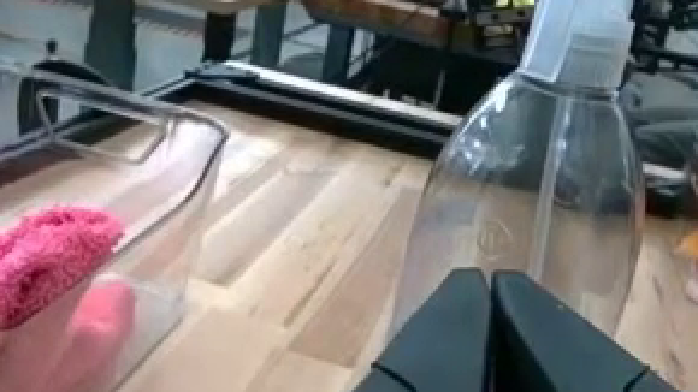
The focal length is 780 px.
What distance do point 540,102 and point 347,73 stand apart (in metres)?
1.738

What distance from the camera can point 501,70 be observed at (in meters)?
1.853

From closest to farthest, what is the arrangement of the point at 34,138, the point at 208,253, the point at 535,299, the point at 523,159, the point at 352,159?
the point at 535,299 < the point at 523,159 < the point at 208,253 < the point at 34,138 < the point at 352,159

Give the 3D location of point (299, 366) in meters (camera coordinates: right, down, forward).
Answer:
(-0.025, 0.090, 0.418)

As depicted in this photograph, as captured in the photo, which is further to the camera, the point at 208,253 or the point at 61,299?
the point at 208,253

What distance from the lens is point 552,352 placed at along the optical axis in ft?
0.254

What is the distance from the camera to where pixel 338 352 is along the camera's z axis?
435mm

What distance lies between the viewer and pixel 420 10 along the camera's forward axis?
5.772 ft

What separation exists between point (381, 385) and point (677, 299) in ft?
1.785

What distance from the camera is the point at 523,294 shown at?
0.094m

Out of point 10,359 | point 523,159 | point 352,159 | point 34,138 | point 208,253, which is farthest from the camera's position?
point 352,159

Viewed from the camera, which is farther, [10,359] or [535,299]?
[10,359]

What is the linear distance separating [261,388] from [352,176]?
1.028 feet

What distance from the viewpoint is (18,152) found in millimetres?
574

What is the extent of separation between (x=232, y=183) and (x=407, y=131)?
225mm

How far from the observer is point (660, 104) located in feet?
7.214

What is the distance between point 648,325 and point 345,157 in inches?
12.71

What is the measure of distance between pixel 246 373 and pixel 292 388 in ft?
0.082

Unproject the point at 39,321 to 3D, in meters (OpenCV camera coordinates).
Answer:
(-0.105, 0.043, 0.280)

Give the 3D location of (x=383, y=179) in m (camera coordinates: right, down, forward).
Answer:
(0.033, -0.015, 0.691)

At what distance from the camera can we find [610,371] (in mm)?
72

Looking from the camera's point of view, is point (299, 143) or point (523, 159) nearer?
point (523, 159)

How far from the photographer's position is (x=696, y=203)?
692mm
